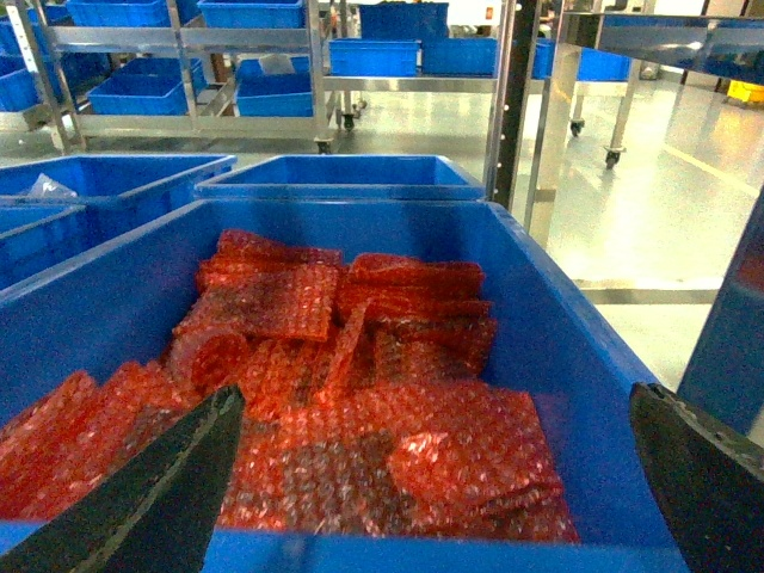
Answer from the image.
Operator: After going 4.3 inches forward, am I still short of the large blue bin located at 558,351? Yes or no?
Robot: Yes.
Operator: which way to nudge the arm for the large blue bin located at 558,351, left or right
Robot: Right.
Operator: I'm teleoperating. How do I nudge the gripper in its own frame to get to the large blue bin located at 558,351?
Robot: Right: 3.6 inches, then down: 4.1 inches, then forward: 6.3 inches.
